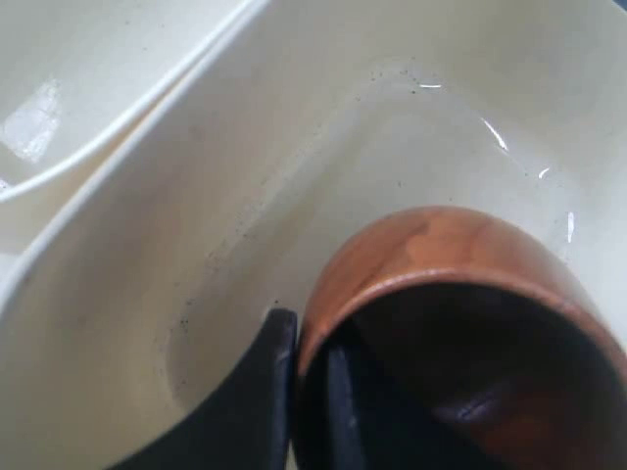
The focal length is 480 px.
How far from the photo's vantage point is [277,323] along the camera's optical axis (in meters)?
0.11

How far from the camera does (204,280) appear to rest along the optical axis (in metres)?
0.22

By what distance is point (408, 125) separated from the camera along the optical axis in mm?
250

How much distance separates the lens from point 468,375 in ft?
0.45

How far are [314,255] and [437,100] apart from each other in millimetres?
104

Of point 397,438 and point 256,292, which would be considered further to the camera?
point 256,292

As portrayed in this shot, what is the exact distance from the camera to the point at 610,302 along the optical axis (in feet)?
0.68

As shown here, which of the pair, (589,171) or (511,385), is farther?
(589,171)

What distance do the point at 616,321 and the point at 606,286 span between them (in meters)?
0.02

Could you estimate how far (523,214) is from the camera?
0.834ft

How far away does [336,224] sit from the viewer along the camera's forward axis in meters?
0.23

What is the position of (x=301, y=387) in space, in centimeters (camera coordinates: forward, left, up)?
(8.9, 0.2, -3.2)

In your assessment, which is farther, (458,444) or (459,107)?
(459,107)

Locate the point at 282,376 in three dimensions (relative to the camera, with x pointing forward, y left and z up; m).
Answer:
(0.085, 0.005, -0.028)

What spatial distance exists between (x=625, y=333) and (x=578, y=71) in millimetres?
113

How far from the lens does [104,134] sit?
22.5cm

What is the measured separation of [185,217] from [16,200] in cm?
7.3
